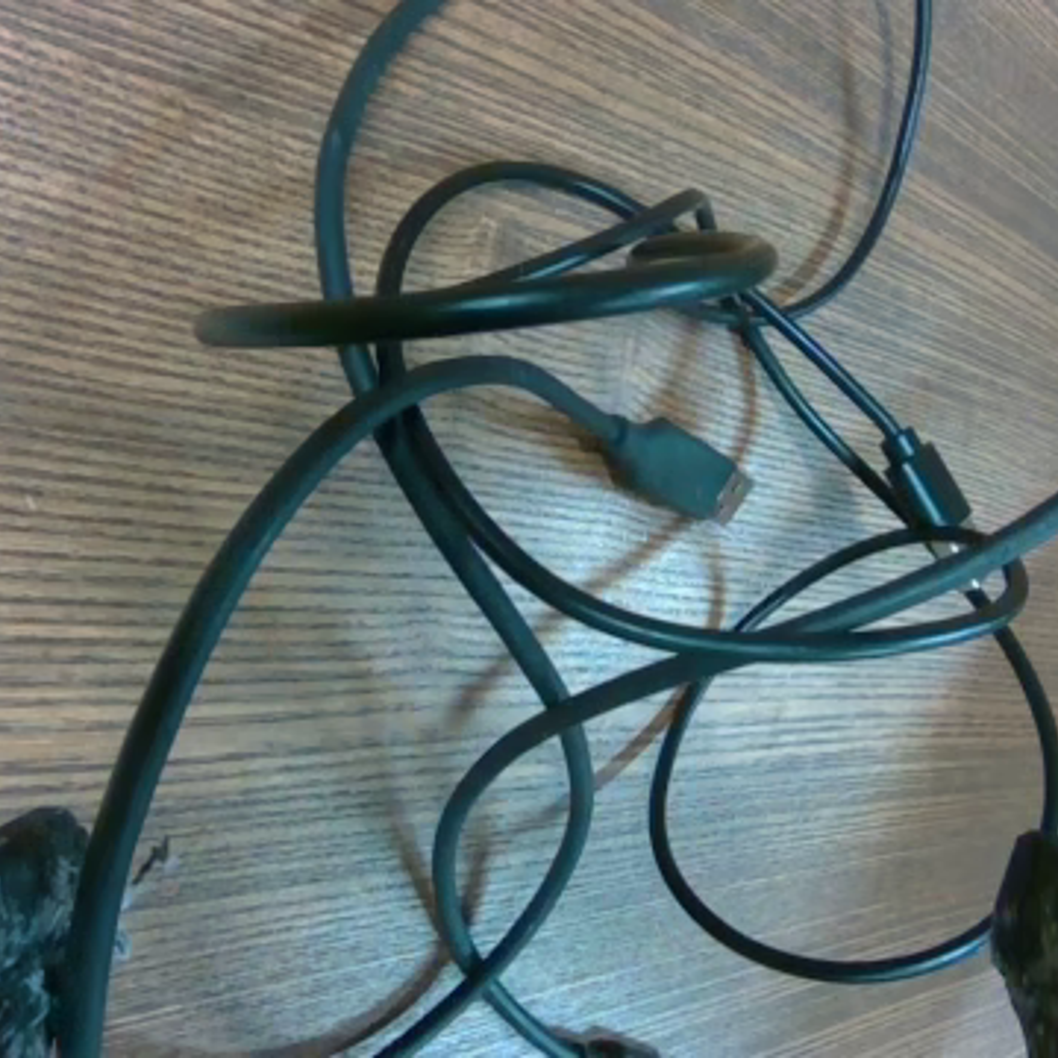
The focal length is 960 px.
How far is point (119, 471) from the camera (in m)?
0.133
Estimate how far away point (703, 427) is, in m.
0.205
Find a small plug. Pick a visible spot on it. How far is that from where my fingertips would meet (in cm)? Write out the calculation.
Where the fingertips would meet: pixel (548, 869), depth: about 9.5 cm
Small plug: pixel (668, 468), depth: about 18.9 cm
Forward = object depth - fingertip depth = 18.9 - 9.5 = 9.4 cm
Right of the fingertips: about 2.3 cm
Down from the fingertips: about -4.6 cm
Distance = sqrt(forward^2 + right^2 + down^2) = sqrt(9.4^2 + 2.3^2 + (-4.6)^2) = 10.7 cm
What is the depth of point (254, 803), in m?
0.151
